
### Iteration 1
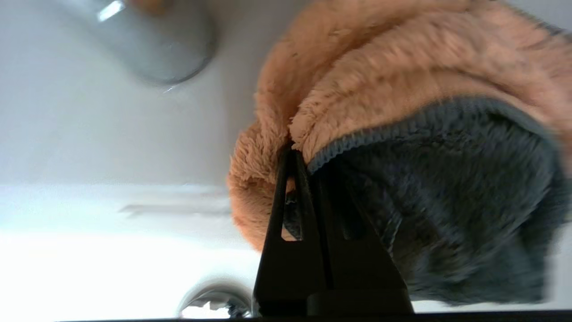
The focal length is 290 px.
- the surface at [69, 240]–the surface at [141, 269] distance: 0.067 m
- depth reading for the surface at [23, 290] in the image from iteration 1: 0.242 m

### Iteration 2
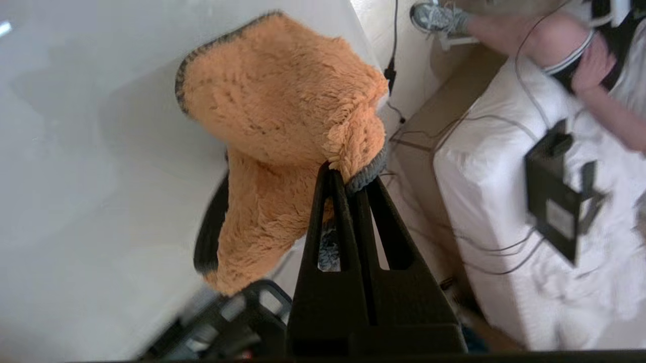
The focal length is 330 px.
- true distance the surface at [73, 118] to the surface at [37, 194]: 0.055 m
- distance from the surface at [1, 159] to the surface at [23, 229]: 0.047 m

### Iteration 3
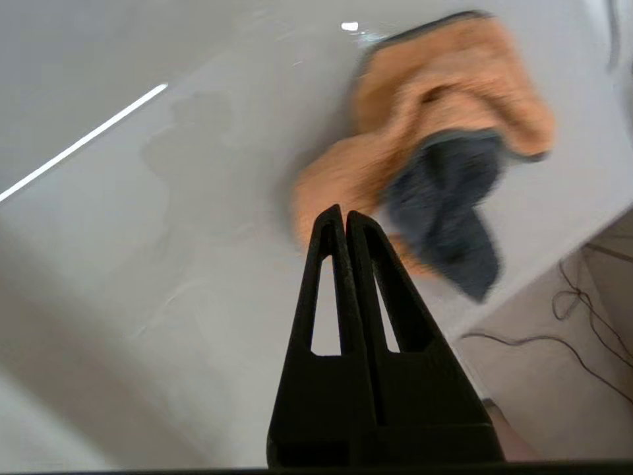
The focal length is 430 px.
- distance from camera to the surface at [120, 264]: 0.244 m
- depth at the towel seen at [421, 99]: 0.225 m
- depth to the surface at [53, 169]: 0.225 m

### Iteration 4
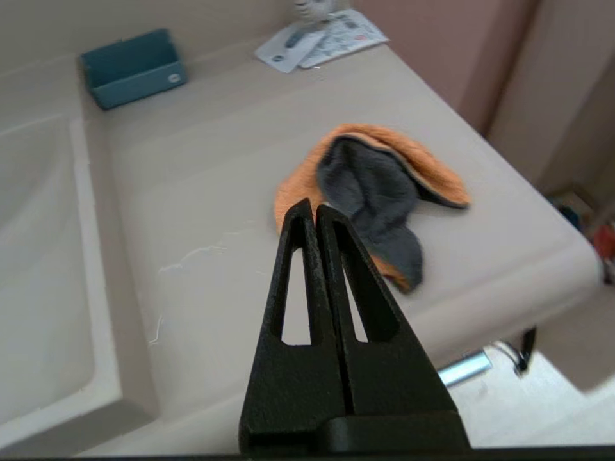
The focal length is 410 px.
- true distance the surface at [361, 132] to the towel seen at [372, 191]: 0.057 m
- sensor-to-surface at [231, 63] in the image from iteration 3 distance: 0.230 m
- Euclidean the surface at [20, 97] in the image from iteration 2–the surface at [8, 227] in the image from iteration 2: 0.083 m
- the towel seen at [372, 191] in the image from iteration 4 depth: 0.368 m
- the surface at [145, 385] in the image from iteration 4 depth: 0.300 m
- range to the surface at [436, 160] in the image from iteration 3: 0.222 m
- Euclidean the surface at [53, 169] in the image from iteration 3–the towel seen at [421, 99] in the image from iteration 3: 0.200 m
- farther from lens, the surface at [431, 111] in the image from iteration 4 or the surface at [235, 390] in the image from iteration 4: the surface at [431, 111] in the image from iteration 4
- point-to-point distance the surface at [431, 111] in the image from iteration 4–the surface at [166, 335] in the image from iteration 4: 0.364 m
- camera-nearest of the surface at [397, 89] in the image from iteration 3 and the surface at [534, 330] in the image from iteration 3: the surface at [397, 89] in the image from iteration 3
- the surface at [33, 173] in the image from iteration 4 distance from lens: 0.466 m
